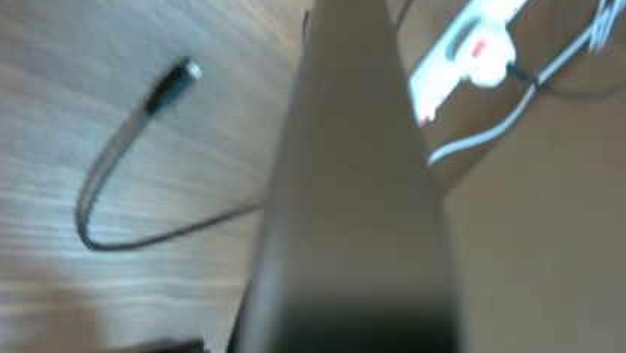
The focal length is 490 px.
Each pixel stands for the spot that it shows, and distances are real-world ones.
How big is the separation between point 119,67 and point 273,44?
4.10 inches

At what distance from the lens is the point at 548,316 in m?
0.794

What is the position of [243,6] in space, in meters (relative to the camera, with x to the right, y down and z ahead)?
(-0.040, -0.099, 0.289)

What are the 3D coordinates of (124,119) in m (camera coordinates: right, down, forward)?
(-0.109, -0.033, 0.290)

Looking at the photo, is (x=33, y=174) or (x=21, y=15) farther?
(x=33, y=174)

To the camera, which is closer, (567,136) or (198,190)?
(198,190)

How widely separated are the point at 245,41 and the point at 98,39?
0.091 metres

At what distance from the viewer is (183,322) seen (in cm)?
54.3

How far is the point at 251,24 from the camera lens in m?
0.302

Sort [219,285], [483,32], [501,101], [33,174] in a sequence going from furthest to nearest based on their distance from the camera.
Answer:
1. [501,101]
2. [219,285]
3. [483,32]
4. [33,174]

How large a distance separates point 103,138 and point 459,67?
32.1cm

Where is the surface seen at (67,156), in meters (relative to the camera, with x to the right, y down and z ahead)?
(-0.138, -0.011, 0.282)

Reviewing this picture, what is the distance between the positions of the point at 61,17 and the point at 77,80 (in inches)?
1.44

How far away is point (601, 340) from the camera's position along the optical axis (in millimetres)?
752

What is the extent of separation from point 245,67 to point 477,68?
22.9cm

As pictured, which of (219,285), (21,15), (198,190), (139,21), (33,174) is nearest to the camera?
(21,15)

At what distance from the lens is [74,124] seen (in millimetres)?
270

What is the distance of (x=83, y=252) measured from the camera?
0.349m

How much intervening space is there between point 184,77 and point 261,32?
5.8cm

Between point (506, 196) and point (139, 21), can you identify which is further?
point (506, 196)

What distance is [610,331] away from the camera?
0.747 meters

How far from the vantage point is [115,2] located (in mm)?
237

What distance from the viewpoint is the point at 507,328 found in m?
0.824
